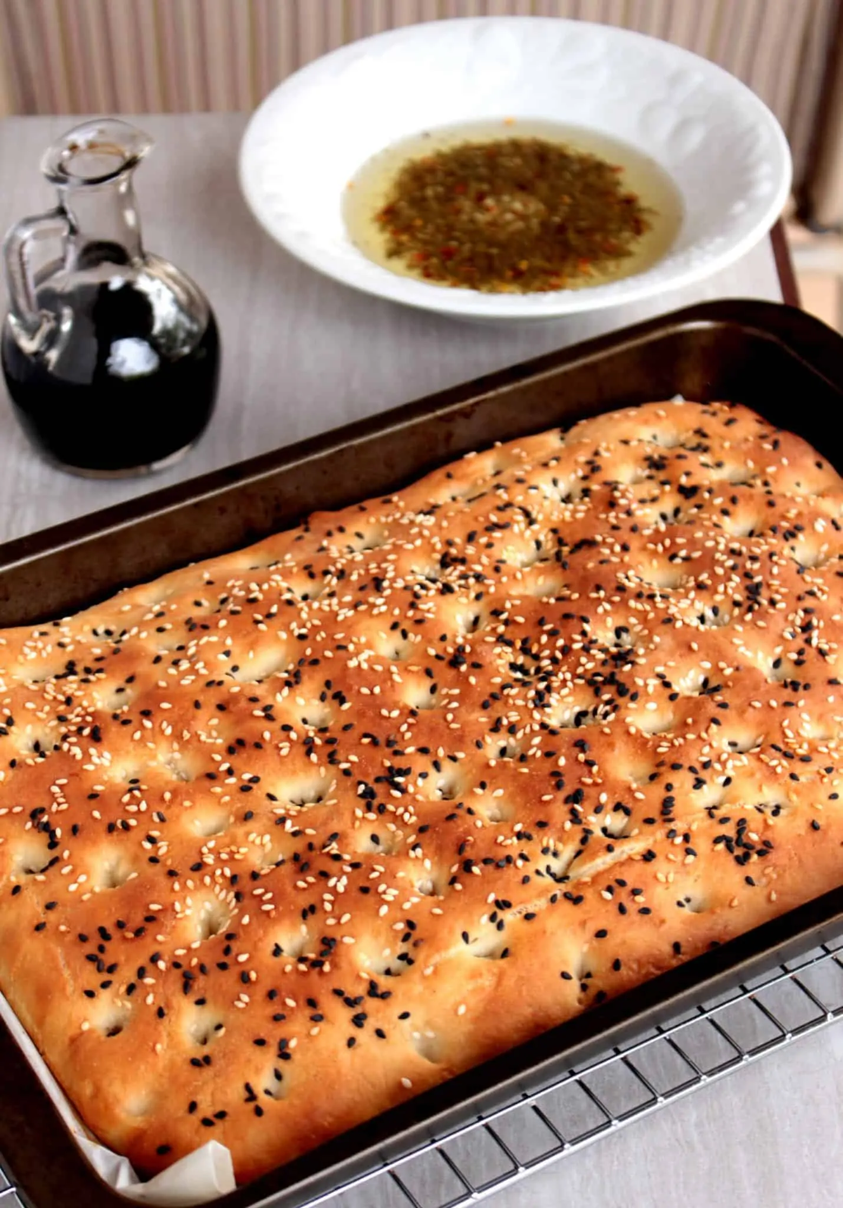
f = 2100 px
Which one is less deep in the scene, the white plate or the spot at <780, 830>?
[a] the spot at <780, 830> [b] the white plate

a

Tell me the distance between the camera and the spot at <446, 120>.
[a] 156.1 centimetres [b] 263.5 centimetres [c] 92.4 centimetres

c

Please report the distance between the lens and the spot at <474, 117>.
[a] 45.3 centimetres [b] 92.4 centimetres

b

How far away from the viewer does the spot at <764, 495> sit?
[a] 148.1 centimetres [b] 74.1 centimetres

b

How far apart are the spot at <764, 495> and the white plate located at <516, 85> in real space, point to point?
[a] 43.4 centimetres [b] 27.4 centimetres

b

